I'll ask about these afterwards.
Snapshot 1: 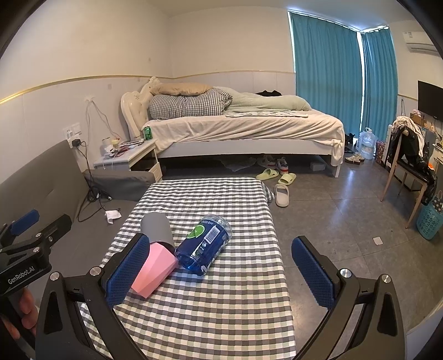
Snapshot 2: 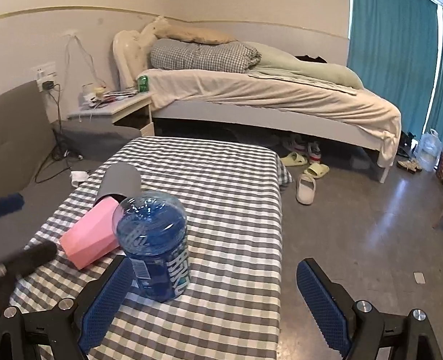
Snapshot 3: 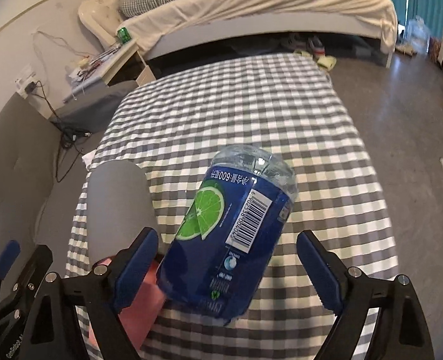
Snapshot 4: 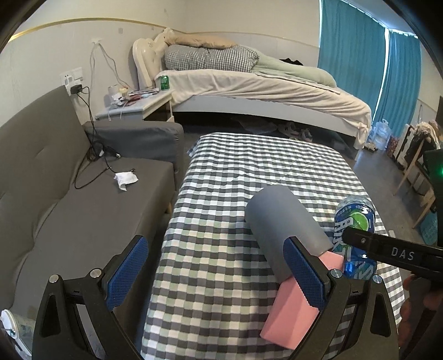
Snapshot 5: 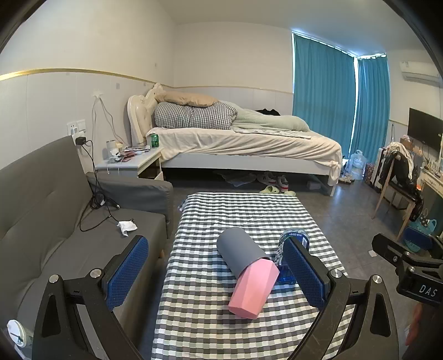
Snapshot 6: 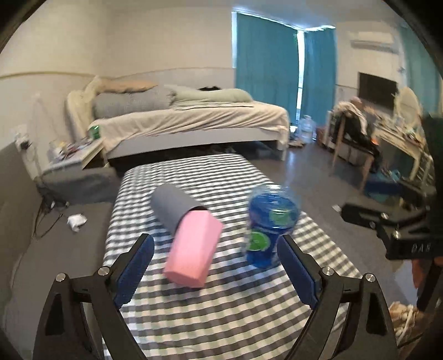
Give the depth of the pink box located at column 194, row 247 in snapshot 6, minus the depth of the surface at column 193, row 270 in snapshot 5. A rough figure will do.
-0.12 metres
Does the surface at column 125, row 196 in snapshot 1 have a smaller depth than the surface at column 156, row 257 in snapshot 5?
no
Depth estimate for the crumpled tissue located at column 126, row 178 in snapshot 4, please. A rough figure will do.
about 0.56 metres
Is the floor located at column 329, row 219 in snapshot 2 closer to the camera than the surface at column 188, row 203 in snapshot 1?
no
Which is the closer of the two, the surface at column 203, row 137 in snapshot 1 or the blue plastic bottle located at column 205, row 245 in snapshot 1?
the blue plastic bottle located at column 205, row 245 in snapshot 1
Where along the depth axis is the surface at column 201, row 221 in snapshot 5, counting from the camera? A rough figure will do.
about 0.46 metres
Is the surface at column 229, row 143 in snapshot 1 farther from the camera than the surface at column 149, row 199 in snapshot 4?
yes
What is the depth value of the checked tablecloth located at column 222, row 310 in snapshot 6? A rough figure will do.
about 0.17 metres
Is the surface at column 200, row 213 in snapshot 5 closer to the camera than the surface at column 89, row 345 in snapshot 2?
no
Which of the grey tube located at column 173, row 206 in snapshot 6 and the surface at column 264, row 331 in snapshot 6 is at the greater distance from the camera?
the grey tube located at column 173, row 206 in snapshot 6
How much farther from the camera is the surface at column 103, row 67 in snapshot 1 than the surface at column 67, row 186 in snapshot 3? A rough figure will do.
0.37 metres
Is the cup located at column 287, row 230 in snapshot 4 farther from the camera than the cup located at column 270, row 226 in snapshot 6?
no
